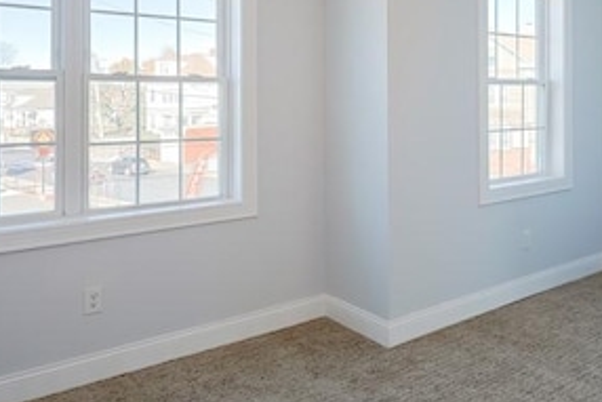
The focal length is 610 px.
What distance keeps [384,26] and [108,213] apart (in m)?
1.74

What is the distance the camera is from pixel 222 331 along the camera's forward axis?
3591mm

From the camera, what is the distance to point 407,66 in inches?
131

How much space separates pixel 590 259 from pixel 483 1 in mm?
2227

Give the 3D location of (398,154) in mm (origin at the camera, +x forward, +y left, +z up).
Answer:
(3368, -559, 266)

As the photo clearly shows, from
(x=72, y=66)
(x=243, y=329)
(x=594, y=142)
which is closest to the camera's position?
(x=72, y=66)

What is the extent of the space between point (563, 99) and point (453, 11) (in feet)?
4.19

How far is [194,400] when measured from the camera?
300 cm

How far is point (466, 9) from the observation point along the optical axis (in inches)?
140

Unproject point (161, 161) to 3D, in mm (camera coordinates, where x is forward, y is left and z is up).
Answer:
(3439, 740, 236)

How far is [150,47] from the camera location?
3314mm

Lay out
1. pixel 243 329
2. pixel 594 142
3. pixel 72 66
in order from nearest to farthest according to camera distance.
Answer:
pixel 72 66 < pixel 243 329 < pixel 594 142

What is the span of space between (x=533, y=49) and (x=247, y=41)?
2124 mm

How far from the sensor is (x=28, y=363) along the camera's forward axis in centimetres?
310

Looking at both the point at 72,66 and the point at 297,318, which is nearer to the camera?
the point at 72,66

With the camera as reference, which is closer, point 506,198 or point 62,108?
point 62,108

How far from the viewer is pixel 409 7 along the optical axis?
330 cm

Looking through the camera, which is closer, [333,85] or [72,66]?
[72,66]

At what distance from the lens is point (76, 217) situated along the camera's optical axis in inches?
125

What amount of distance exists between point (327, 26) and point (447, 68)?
0.79m

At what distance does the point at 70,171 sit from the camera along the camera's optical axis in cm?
315

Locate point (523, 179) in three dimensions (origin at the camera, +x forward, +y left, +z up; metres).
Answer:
(4.13, -1.57, 0.15)

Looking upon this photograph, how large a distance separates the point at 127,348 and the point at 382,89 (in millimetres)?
1869
